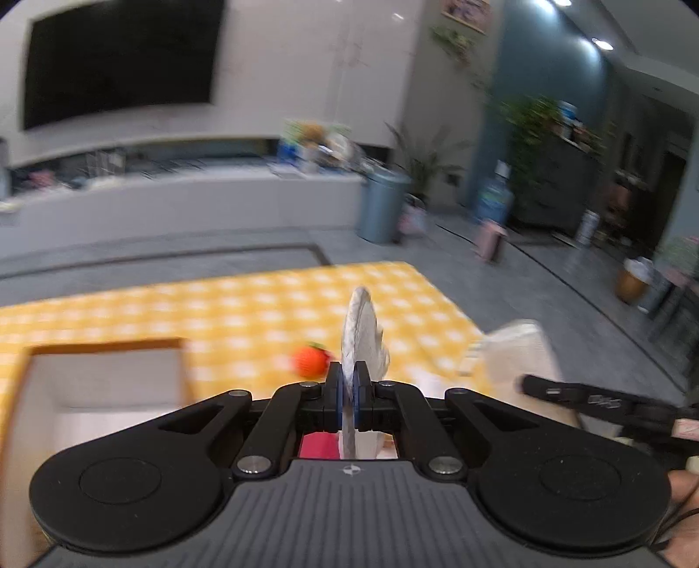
For the spot at pixel 599,267 and the spot at pixel 320,143, whose distance to the camera is larger?
the spot at pixel 599,267
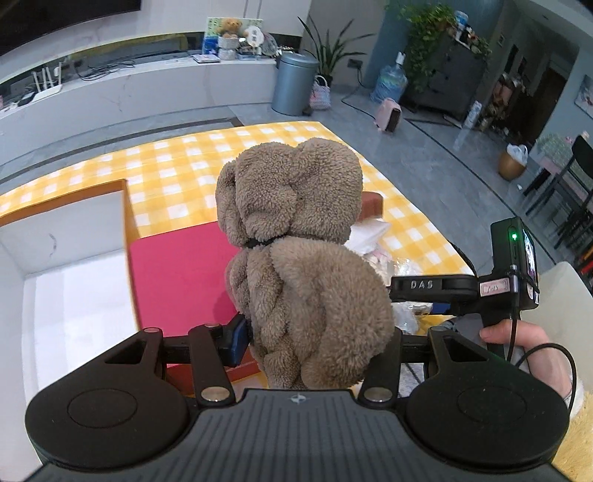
For the spot at pixel 377,81 and the spot at pixel 447,211, whose distance to the camera is larger?
the spot at pixel 377,81
